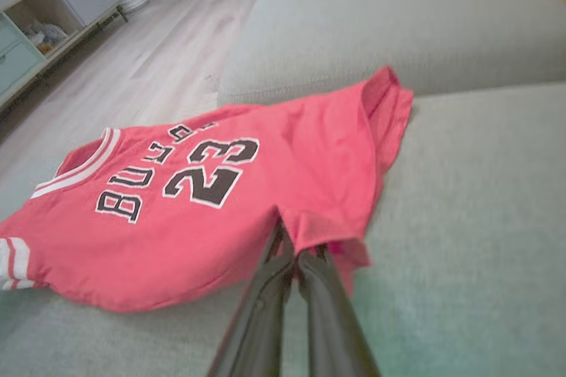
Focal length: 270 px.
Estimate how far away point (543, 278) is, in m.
0.133
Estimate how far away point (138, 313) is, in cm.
18.1
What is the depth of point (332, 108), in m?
0.245
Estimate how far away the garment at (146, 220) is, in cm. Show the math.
True size ≈ 31.5 cm
Endpoints: (2, 252), (388, 168)
Size in pixels = √((388 - 2)² + (252 - 168)²) = 395 px
Distance = focal length · true size / size in pixels = 270 · 31.5 / 395 = 21.5 cm
